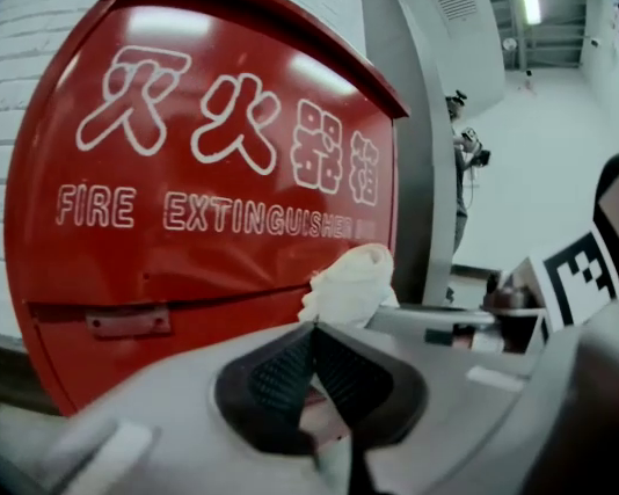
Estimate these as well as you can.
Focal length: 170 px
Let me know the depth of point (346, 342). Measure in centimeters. 8.1 cm.
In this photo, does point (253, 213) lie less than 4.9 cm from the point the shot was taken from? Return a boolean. False
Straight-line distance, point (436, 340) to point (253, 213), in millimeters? 134 mm.
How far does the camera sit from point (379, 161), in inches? 6.8 in.
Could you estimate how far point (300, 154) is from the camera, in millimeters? 108 mm.
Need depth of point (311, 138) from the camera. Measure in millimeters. 111 mm.
